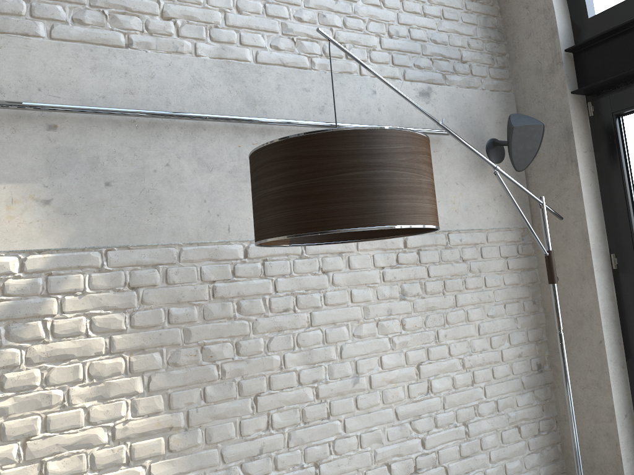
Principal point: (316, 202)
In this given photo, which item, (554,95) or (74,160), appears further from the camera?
(554,95)

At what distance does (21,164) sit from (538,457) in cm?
278

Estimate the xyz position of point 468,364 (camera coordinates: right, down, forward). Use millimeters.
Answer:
(751, 808, 2719)

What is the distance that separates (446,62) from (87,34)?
5.95ft

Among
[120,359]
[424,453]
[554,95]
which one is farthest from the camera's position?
[554,95]

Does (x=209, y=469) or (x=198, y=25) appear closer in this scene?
(x=209, y=469)

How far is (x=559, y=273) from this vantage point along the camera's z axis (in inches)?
116

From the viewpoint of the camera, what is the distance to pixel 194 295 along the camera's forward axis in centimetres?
214

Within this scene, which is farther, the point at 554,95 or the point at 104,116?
the point at 554,95

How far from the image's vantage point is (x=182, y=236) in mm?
2153

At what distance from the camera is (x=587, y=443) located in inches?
110

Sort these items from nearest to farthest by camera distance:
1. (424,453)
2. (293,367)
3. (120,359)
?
(120,359) < (293,367) < (424,453)

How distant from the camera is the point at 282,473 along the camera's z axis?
219 cm

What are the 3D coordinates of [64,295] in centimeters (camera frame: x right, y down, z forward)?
(-89, 33, 193)

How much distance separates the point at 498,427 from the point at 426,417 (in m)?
0.45

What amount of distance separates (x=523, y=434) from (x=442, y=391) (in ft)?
1.86

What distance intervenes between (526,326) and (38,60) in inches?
104

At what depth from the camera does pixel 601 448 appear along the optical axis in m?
2.74

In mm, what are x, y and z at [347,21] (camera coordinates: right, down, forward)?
(151, -887, 2698)

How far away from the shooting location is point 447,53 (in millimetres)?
2986

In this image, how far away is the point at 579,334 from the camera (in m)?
2.84

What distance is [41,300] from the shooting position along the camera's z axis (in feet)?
6.21

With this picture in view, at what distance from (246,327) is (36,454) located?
827mm
